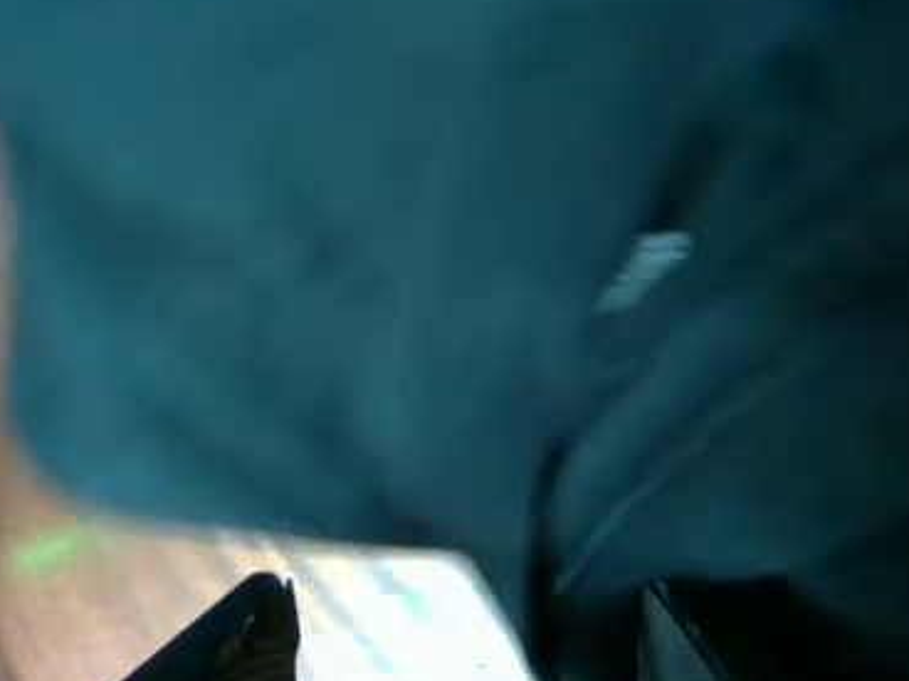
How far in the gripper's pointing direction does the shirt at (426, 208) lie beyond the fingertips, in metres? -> ~0.052 m.
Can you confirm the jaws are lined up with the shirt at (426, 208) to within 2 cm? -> Nope.
